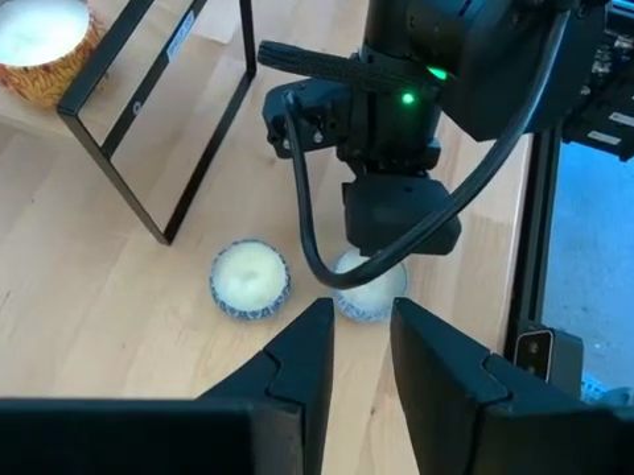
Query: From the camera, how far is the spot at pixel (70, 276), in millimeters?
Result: Around 349 millimeters.
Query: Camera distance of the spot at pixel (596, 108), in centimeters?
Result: Around 60.1 centimeters.
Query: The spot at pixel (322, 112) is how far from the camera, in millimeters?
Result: Around 253 millimeters.
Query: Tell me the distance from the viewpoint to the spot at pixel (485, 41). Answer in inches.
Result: Around 6.7 inches.
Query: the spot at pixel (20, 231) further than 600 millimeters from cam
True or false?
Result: False.
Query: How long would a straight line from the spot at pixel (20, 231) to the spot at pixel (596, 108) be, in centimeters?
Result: Around 71.3 centimeters.
